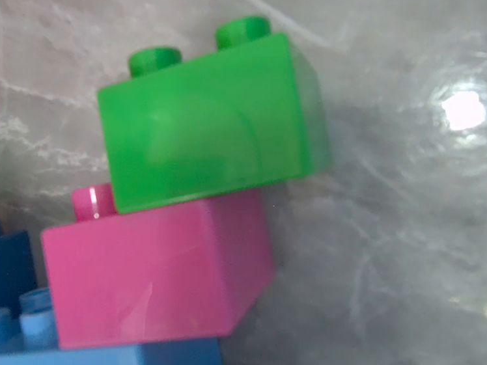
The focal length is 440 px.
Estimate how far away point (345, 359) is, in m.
0.09
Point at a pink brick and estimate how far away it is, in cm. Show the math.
Pixel: (165, 273)
Opposite edges: (154, 209), (165, 340)
Size in the image = sqrt((165 - 154)^2 + (340 - 209)^2) = 131 px
Actual size ≈ 1.9 cm
Depth = focal length * actual size / size in the image = 440 * 1.9 / 131 = 6.4 cm
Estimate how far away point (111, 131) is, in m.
0.07
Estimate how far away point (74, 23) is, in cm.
10.9
